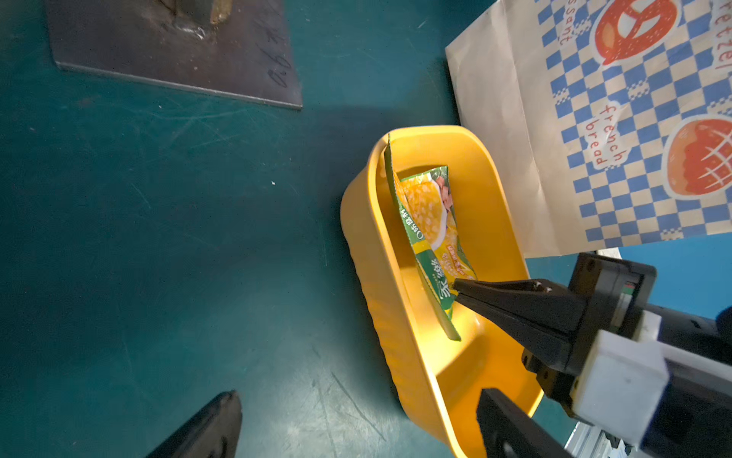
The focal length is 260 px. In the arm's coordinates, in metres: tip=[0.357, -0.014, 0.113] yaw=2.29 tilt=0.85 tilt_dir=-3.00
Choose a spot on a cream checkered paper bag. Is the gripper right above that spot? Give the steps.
Cream checkered paper bag: pixel (593, 91)
Spot straight below the gripper: (286, 346)
Error right in the image ≈ 0.236 m
Error up in the image ≈ 0.206 m
Image right, in the arm's axes = (cos(yaw), sin(yaw)) = (cos(2.29), sin(2.29)) = (-0.659, 0.752)
Image up, in the arm's axes = (-sin(yaw), cos(yaw)) = (-0.752, -0.659)
Move = error right × image right + error up × image up = 0.236 × (-0.659, 0.752) + 0.206 × (-0.752, -0.659) = (-0.310, 0.042) m
Target = tip + move = (0.357, -0.014) + (-0.310, 0.042) = (0.047, 0.028) m
Length of the move = √((-0.310)² + 0.042²) = 0.313 m
Lined up (within 0.02 m)? 0.313 ≥ 0.02, so no
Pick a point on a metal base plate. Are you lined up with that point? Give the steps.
Metal base plate: pixel (128, 40)
Spot straight below the gripper: (286, 346)
Error right in the image ≈ -0.106 m
Error up in the image ≈ 0.173 m
Image right, in the arm's axes = (cos(yaw), sin(yaw)) = (cos(2.29), sin(2.29)) = (-0.659, 0.752)
Image up, in the arm's axes = (-sin(yaw), cos(yaw)) = (-0.752, -0.659)
Move = error right × image right + error up × image up = -0.106 × (-0.659, 0.752) + 0.173 × (-0.752, -0.659) = (-0.060, -0.194) m
Target = tip + move = (0.357, -0.014) + (-0.060, -0.194) = (0.297, -0.208) m
Length of the move = √((-0.060)² + (-0.194)²) = 0.203 m
Lined up (within 0.02 m)? 0.203 ≥ 0.02, so no
